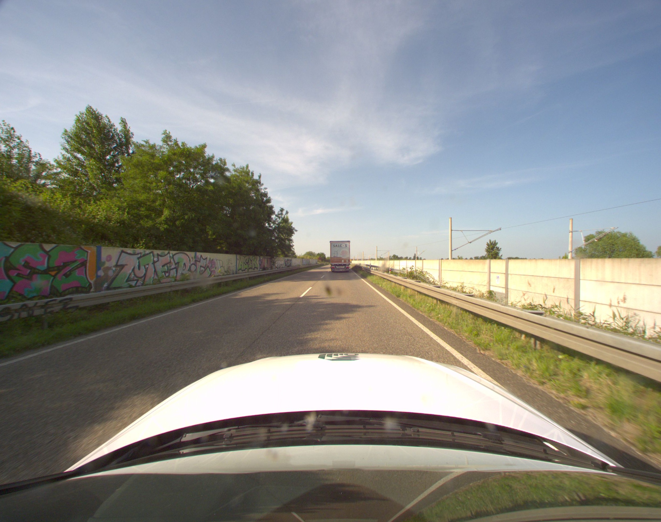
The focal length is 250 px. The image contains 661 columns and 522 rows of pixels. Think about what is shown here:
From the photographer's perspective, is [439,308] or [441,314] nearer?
[441,314]

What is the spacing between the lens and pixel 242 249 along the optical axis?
24.6 metres

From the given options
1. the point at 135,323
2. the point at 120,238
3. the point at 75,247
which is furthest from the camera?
the point at 120,238

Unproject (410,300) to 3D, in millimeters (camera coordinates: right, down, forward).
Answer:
(2617, 1398, 8527)

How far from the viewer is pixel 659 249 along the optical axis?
5335cm

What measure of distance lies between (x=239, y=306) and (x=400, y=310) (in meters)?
5.23

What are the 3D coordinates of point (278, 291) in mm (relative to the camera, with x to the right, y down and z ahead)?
(-2834, 1586, 12426)

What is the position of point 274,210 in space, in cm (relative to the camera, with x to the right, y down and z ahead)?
(-773, -617, 3159)

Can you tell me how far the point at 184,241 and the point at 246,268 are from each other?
7.05 meters

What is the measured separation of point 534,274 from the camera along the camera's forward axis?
14.8 m

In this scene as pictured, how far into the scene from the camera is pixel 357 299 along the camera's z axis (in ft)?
31.1

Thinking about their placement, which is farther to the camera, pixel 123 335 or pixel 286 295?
pixel 286 295

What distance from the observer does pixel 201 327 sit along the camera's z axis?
567 centimetres

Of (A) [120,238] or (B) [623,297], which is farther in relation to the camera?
(A) [120,238]

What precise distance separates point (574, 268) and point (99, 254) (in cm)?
2078

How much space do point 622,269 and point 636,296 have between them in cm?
112

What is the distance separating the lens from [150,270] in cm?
1157

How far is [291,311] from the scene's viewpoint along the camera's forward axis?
744 cm

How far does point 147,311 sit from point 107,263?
13.2 feet

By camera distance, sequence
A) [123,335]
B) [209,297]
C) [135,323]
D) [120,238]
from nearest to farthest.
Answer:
1. [123,335]
2. [135,323]
3. [209,297]
4. [120,238]

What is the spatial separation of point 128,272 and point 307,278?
13101mm

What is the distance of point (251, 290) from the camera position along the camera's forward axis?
12.9 m

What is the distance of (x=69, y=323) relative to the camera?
5442 millimetres
